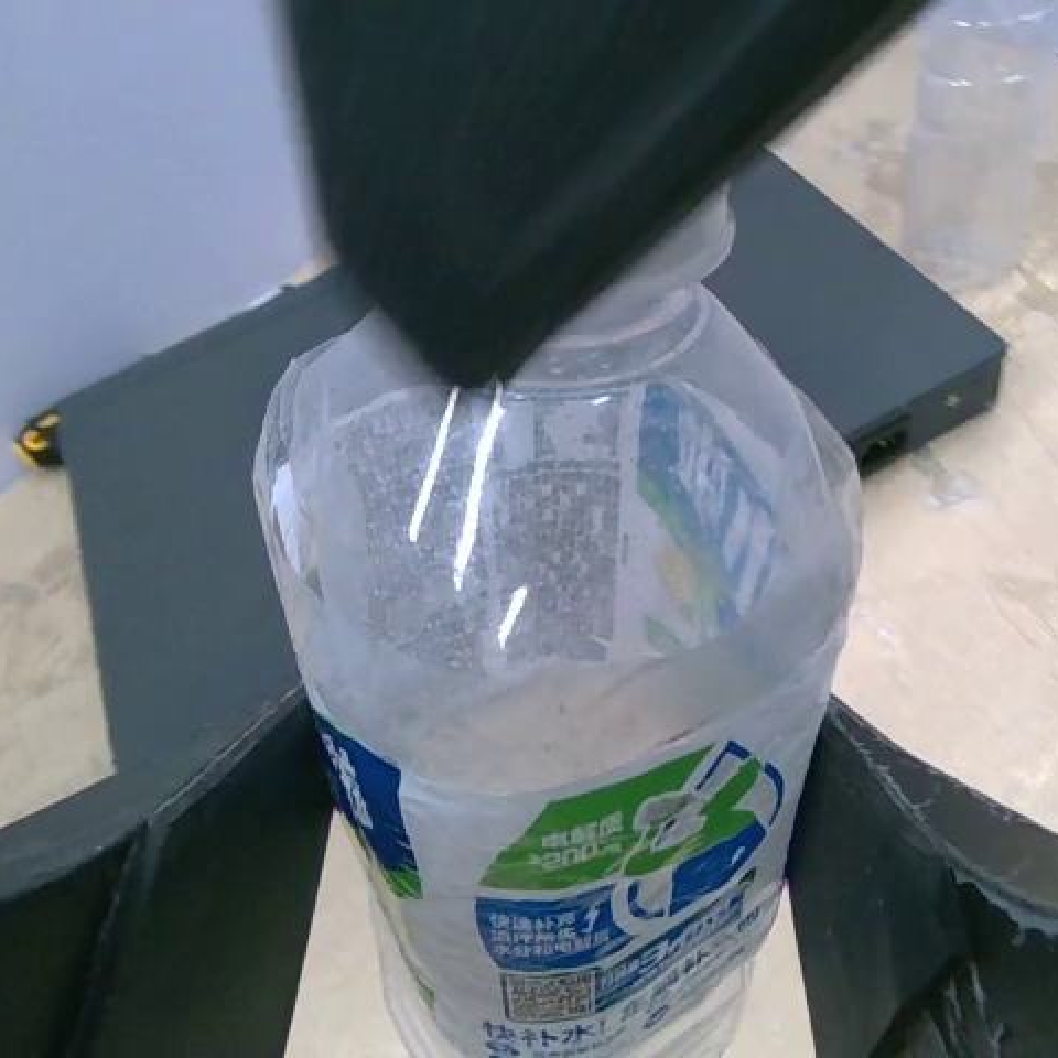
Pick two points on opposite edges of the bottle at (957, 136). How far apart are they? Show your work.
Real size ≈ 6.2 cm
Edge pixels: (911, 129), (1035, 149)
Size in the image = √((1035 − 911)² + (149 − 129)²) = 126 px
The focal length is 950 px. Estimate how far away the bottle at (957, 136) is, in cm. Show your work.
Depth = focal length × real size / size in the image = 950 × 6.2 / 126 = 46.7 cm
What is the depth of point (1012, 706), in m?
0.389
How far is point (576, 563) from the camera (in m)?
0.086
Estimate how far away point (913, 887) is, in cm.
8.0
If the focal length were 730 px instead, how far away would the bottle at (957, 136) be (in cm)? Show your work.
Depth = focal length × real size / size in the image = 730 × 6.2 / 126 = 35.9 cm
